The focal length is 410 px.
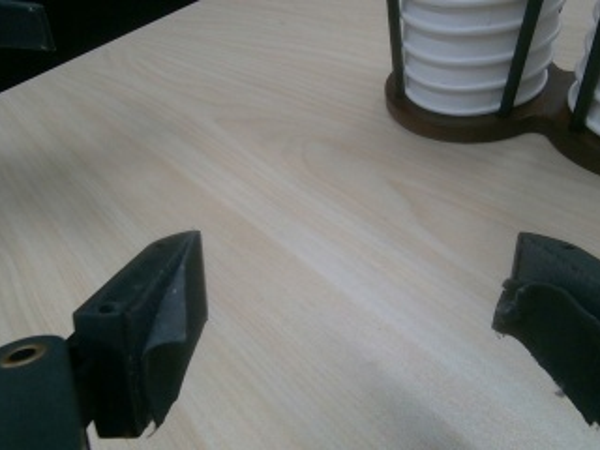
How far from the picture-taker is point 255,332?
17.9 cm

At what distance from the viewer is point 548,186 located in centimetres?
19.8

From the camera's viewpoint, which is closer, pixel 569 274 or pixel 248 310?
pixel 569 274

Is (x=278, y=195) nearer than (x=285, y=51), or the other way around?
(x=278, y=195)

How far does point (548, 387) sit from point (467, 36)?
0.16 m

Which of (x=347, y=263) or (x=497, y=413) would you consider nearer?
(x=497, y=413)

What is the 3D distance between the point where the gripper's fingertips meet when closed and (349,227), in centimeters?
9.7

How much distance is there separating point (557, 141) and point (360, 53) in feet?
0.61

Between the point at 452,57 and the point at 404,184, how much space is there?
71 mm

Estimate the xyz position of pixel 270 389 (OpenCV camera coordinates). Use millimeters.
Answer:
(-11, 64, 160)

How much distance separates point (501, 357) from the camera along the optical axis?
0.483 ft

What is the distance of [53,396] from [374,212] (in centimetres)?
17.7

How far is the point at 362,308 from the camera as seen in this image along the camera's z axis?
0.17 m

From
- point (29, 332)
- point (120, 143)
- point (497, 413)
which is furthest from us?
point (120, 143)

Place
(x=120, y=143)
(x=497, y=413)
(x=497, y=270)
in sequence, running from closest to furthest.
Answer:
(x=497, y=413) < (x=497, y=270) < (x=120, y=143)

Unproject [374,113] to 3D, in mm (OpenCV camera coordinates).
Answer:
(51, -76, 276)

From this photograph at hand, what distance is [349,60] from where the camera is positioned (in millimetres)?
336

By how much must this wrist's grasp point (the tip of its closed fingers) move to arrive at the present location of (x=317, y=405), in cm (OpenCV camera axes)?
(-0.7, 6.1, 3.9)

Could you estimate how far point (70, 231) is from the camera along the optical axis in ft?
0.84

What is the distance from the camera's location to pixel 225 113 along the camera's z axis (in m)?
0.32

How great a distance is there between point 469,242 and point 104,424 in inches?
6.48

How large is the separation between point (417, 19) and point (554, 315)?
0.608 feet

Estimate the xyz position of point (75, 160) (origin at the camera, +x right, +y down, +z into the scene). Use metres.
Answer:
(-0.169, -0.049, 0.314)

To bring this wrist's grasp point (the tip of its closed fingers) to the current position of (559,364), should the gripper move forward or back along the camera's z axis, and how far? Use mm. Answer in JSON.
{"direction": "back", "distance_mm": 36}

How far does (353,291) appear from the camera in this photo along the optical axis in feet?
0.60

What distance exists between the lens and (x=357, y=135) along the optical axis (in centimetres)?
26.2

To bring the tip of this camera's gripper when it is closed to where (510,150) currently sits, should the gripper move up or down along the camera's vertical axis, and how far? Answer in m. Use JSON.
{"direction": "up", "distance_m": 0.048}
